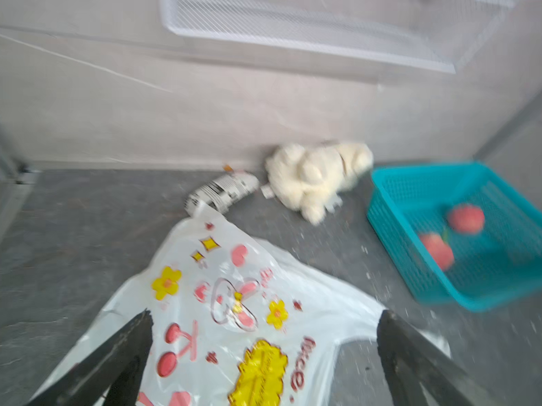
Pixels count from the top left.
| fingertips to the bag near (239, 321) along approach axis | 14.6 cm. |
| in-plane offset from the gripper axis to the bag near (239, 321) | Left by 3.5 cm and down by 19.4 cm. |
